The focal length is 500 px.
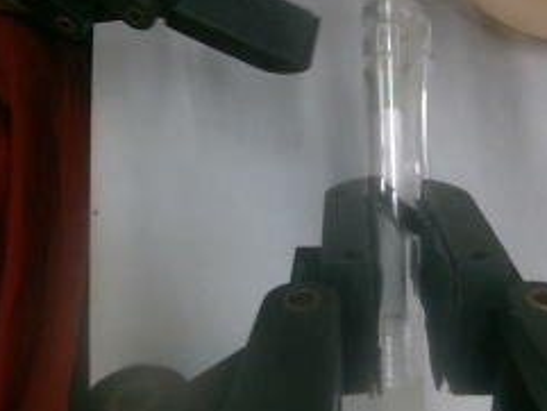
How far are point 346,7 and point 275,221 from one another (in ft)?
0.286

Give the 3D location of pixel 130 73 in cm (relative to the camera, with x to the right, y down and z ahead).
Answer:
(-5.5, -5.2, 20.3)

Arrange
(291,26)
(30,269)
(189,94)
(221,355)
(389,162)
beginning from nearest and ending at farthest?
(389,162) < (291,26) < (221,355) < (189,94) < (30,269)

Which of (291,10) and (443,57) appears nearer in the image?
(291,10)

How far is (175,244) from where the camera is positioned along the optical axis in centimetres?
18.3

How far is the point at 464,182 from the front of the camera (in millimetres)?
162

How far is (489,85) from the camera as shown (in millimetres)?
167

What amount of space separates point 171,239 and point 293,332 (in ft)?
0.418

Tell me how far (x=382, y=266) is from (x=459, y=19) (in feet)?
0.419

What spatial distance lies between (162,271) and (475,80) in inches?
5.17

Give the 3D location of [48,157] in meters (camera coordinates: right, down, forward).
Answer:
(-0.122, -0.027, 0.292)

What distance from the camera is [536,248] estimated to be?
0.152m

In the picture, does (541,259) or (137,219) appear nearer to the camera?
(541,259)

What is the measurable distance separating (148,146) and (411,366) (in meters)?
0.140

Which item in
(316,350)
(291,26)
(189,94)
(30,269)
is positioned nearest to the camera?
(316,350)

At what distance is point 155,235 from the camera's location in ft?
0.610

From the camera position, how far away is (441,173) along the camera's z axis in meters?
0.165

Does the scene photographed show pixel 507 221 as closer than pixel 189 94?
Yes

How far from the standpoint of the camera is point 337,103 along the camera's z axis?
0.589 feet

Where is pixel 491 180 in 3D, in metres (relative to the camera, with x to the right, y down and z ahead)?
(0.075, -0.008, 0.160)

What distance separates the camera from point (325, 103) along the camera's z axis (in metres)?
0.181

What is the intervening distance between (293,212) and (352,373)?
10.3cm

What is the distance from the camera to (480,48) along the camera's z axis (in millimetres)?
171
